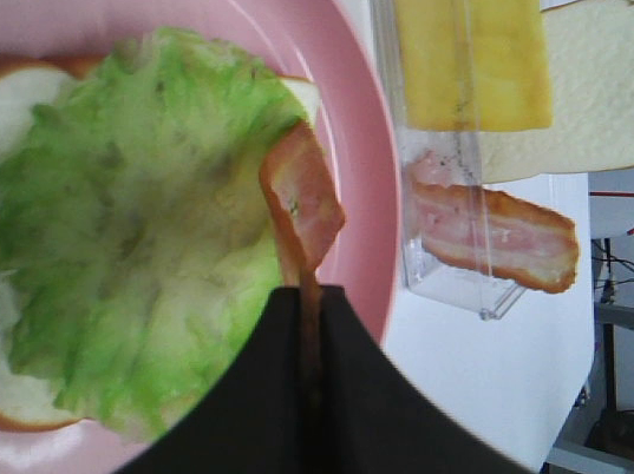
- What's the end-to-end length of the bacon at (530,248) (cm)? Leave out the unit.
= 8.8
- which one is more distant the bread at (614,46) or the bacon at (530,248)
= bread
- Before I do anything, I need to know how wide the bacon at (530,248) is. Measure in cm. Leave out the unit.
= 4.2
